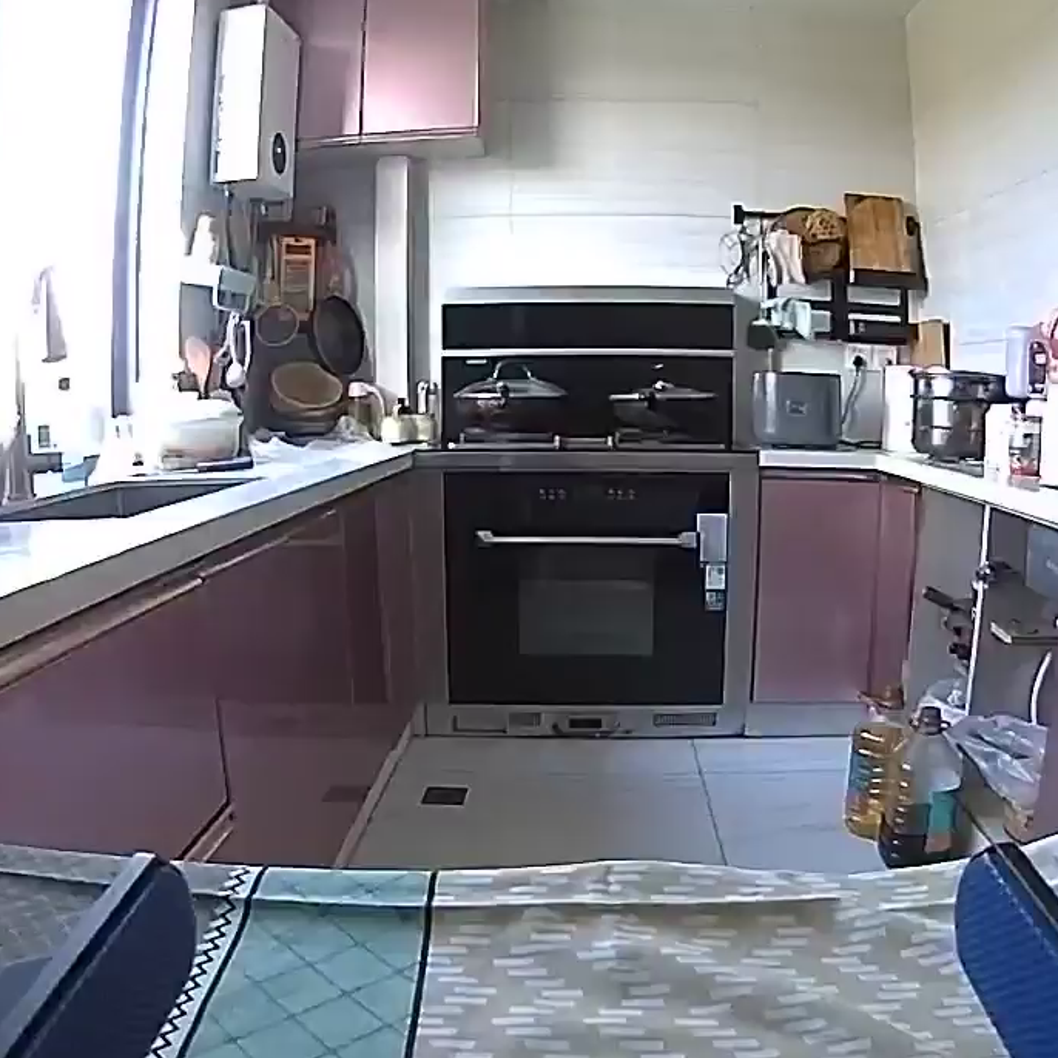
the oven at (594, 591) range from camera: 2.55 meters.
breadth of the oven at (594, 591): 0.84 meters.
